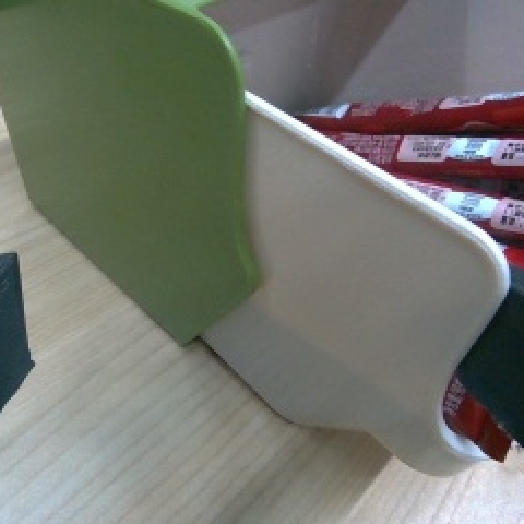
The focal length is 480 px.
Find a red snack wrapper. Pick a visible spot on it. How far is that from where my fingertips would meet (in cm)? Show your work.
Where the fingertips would meet: pixel (234, 293), depth: about 11.4 cm
Red snack wrapper: pixel (481, 158), depth: about 16.0 cm
Forward = object depth - fingertip depth = 16.0 - 11.4 = 4.6 cm
Right of the fingertips: about 8.8 cm
Down from the fingertips: about -4.3 cm
Straight-line distance = sqrt(forward^2 + right^2 + down^2) = sqrt(4.6^2 + 8.8^2 + (-4.3)^2) = 10.8 cm
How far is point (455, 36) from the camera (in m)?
0.183
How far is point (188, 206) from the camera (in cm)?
13.4
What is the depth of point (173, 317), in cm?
18.3
